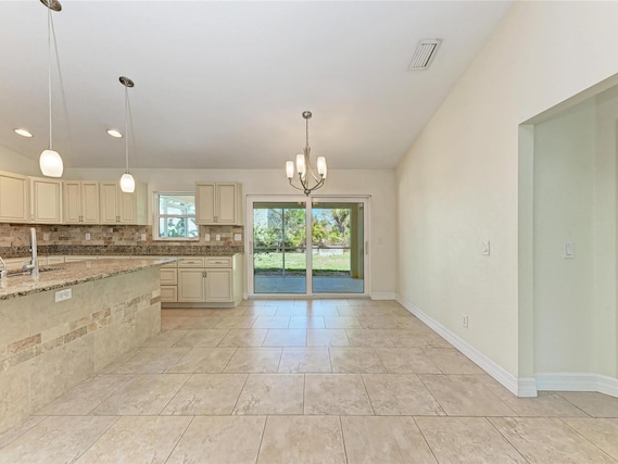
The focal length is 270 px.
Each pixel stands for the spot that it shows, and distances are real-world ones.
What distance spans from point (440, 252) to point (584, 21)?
236cm

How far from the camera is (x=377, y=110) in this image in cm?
351

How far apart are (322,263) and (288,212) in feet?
4.00

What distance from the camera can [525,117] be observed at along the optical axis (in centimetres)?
201

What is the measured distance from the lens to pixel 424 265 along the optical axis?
388cm

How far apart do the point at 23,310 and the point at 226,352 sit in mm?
1645

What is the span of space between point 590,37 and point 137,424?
3.66 metres

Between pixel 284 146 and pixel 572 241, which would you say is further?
pixel 284 146

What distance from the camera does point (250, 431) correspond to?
1.74 metres

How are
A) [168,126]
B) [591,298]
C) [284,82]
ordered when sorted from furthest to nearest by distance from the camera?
[168,126] → [284,82] → [591,298]

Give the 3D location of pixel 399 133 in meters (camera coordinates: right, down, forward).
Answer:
(1.34, -1.46, 4.01)

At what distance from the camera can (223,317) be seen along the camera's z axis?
13.8 feet

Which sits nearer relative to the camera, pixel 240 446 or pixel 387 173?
pixel 240 446

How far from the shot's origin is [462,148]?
2866 mm

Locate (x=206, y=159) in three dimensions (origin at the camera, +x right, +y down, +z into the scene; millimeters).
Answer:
(-1794, -1290, 4897)

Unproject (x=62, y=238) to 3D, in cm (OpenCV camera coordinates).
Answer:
(-458, 12, 523)

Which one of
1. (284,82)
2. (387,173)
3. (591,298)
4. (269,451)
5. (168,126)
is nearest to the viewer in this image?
(269,451)

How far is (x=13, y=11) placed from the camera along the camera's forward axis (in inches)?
91.6

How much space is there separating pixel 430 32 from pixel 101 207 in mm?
5514

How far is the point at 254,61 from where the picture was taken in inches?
109

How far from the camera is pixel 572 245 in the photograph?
2.11 meters

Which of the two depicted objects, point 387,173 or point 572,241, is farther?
point 387,173

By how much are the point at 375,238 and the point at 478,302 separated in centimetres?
276
